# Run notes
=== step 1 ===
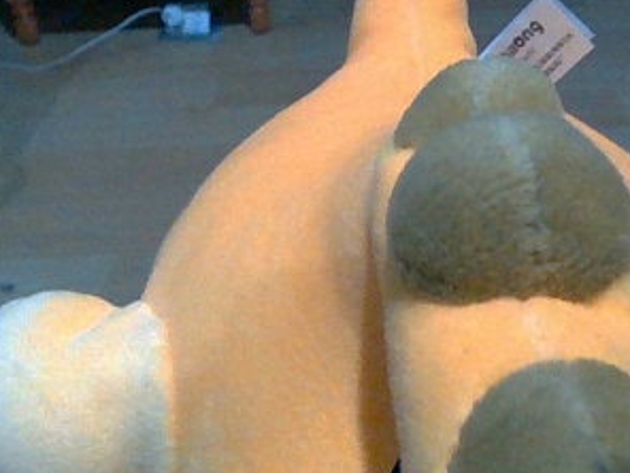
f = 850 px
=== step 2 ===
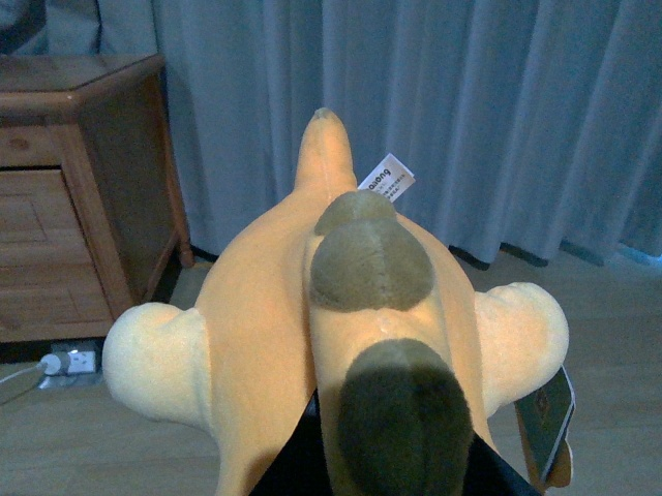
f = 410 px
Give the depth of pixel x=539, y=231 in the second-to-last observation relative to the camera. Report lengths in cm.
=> About 6.9 centimetres.
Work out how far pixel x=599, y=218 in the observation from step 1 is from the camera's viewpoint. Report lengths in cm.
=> About 7.1 centimetres.
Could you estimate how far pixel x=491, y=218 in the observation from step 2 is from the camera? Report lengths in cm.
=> About 92.2 centimetres.
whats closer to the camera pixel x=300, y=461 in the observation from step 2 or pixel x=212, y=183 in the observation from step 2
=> Pixel x=300, y=461 in the observation from step 2.
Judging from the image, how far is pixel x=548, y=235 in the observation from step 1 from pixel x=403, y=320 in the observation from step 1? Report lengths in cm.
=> About 1.5 centimetres.
